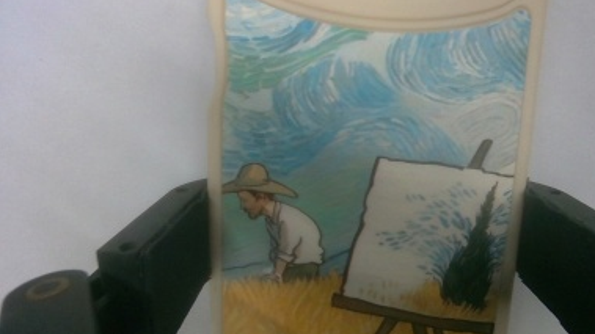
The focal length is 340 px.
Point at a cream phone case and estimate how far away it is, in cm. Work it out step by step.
Position in the image: (371, 116)
Opposite edges: (211, 169), (525, 169)
Apparent span = 525 - 211 = 314 px
Real span ≈ 7.0 cm
Distance from the camera = focal length · real span / apparent span = 340 · 7.0 / 314 = 7.6 cm
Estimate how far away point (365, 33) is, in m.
0.07
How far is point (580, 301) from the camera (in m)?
0.07
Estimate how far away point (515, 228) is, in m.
0.08
